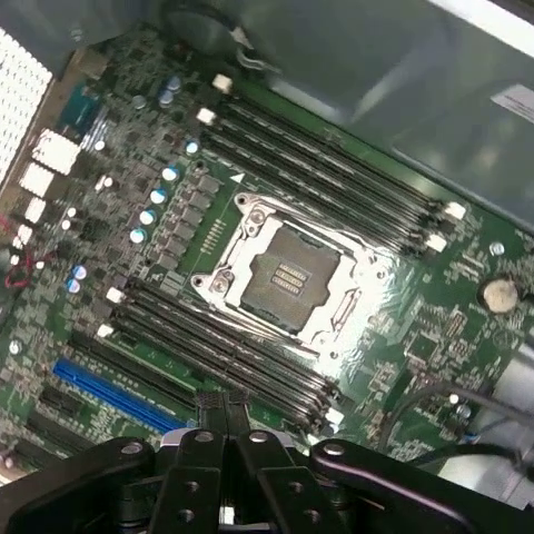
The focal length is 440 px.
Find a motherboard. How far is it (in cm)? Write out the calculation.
Pixel: (230, 244)
Opposite edges: (42, 255), (493, 386)
Size in pixels = √((493 − 42)² + (386 − 255)²) = 470 px
True size ≈ 28.3 cm
Depth = focal length × true size ÷ size in pixels = 440 × 28.3 ÷ 470 = 26.5 cm
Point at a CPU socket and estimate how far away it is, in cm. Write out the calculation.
Pixel: (292, 277)
Opposite edges: (263, 336), (320, 222)
Size in pixels = √((320 − 263)² + (336 − 222)²) = 127 px
True size ≈ 7.7 cm
Depth = focal length × true size ÷ size in pixels = 440 × 7.7 ÷ 127 = 26.7 cm
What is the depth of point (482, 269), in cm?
26.1
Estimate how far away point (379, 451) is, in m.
0.268
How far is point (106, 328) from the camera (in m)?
0.254
